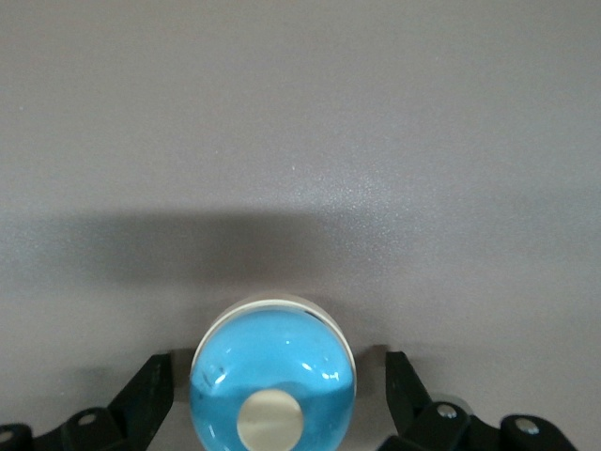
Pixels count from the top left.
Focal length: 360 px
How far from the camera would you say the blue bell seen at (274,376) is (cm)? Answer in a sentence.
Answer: From the lens, the blue bell seen at (274,376) is about 11 centimetres away.
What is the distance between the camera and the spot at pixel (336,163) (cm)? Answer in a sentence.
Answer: In camera coordinates, the spot at pixel (336,163) has a depth of 15 centimetres.
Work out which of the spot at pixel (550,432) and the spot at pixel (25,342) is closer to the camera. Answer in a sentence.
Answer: Of the spot at pixel (550,432) and the spot at pixel (25,342), the one in front from the camera's view is the spot at pixel (550,432).
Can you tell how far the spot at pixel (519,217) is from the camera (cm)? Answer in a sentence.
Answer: The spot at pixel (519,217) has a depth from the camera of 15 centimetres.
